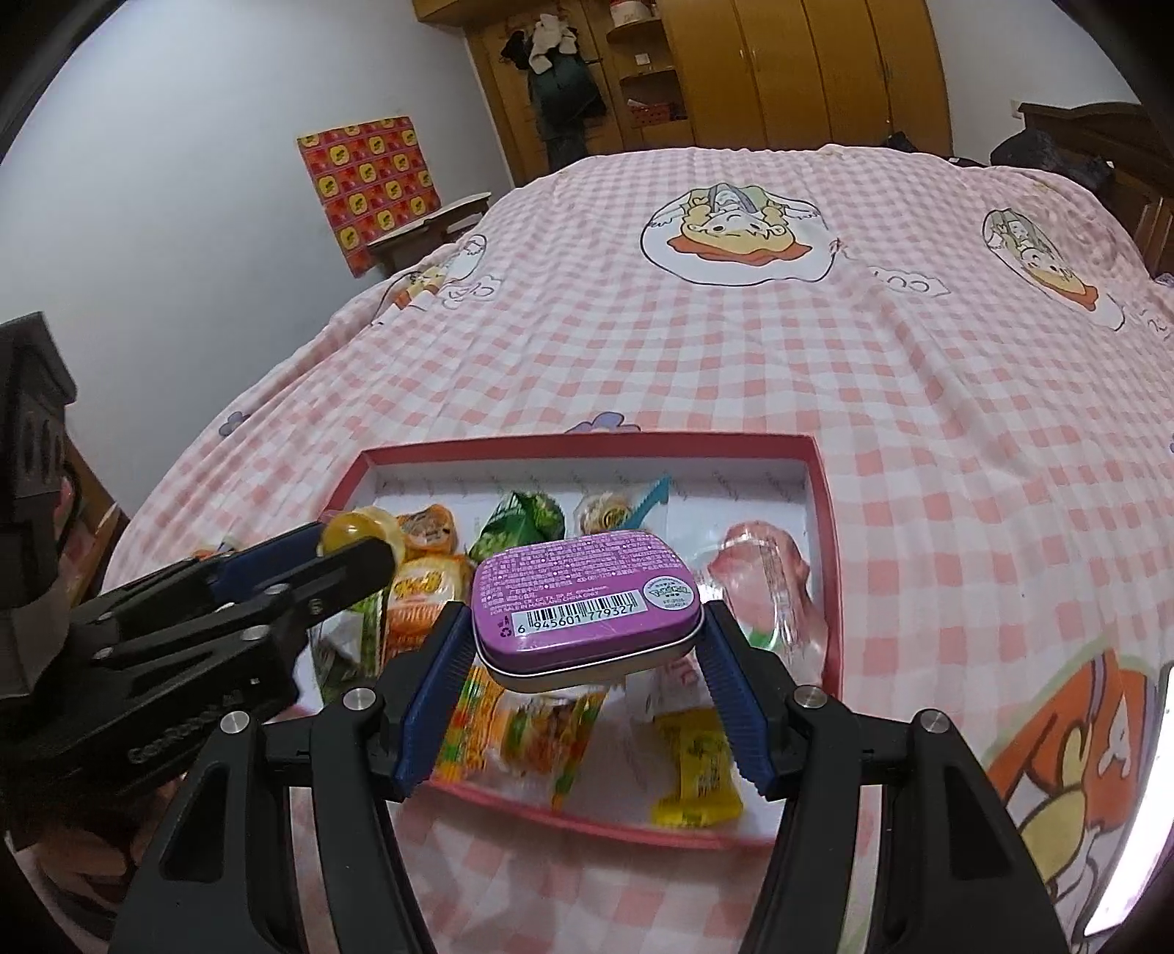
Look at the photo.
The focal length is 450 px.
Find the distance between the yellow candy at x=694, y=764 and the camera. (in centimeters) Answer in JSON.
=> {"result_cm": 12.9}
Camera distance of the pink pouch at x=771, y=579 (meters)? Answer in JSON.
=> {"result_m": 0.153}
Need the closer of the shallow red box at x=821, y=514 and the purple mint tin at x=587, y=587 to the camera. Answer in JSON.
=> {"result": "purple mint tin"}
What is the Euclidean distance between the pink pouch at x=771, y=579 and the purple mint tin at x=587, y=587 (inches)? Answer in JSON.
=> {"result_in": 3.1}
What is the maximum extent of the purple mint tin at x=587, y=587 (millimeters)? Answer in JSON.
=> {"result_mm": 56}
